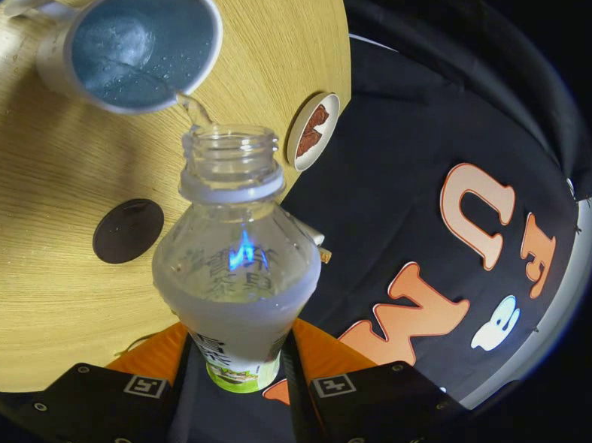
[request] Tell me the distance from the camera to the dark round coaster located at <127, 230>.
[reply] Approximately 23.9 centimetres.
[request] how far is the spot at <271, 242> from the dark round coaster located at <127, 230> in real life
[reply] Approximately 24.6 centimetres.
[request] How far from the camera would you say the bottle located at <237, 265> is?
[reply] Approximately 7.3 centimetres.
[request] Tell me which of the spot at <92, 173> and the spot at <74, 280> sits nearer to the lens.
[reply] The spot at <92, 173>.
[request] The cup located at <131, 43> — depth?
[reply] Approximately 9.4 centimetres.
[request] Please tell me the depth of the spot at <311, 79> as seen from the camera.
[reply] Approximately 37.7 centimetres.
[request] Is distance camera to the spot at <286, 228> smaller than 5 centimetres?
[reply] No.
